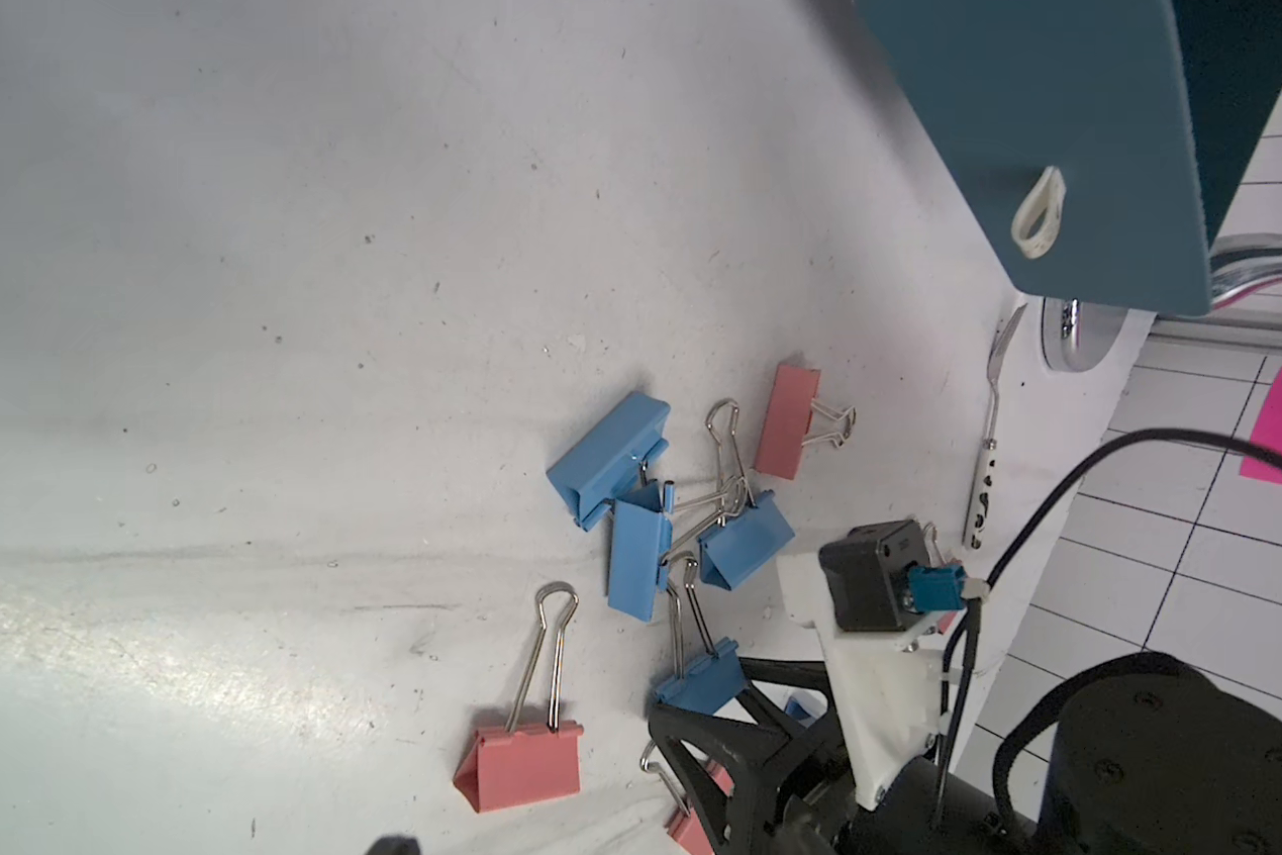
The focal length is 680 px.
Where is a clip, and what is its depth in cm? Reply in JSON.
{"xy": [622, 444], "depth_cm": 25.8}
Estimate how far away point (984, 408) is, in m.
0.508
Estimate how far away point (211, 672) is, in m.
0.197
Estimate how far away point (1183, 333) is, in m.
0.782
